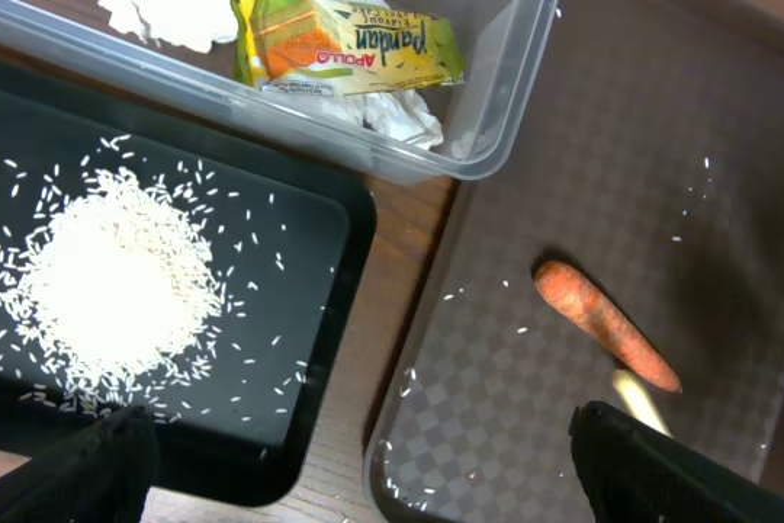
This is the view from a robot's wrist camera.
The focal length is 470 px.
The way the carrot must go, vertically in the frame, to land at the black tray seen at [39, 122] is up.
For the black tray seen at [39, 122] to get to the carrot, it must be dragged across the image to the right.
